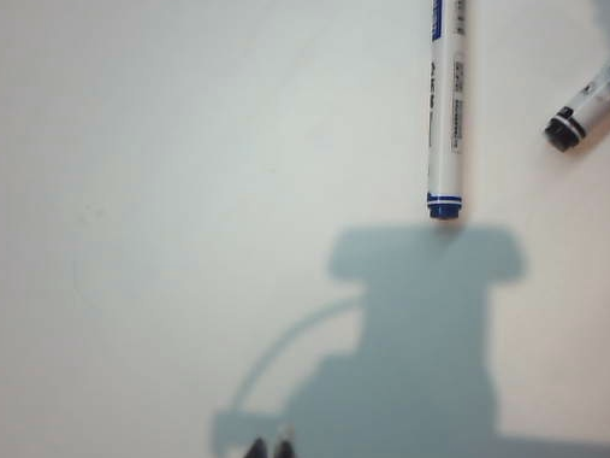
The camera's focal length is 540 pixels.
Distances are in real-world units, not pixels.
**From the point at x=401, y=269, how far is the point at x=265, y=109? Answer in a sentence.**
They're about 111 mm apart.

**If you stretched a string from the point at x=264, y=47 straight to the point at x=465, y=156, how long would it be? Tell me briefly.**
Roughly 122 mm.

**Is distance camera to the point at x=264, y=47 smaller than 500 mm? True or false?**
true

**how far away is the point at x=514, y=65 from the camera in this shot
Tell me briefly.**
About 247 mm from the camera.

**Find the depth of the point at x=401, y=269. Tell me briefly.**
About 256 mm.

**Looking at this photo, would you say the point at x=465, y=156 is nearer to the camera than the point at x=265, y=109? True or false?**
true

**Are the camera and the point at x=302, y=417 less than 130 mm apart? True or false?**
false

**Does the point at x=363, y=31 sit beyond the 600 mm mark from the camera? True or false?**
false

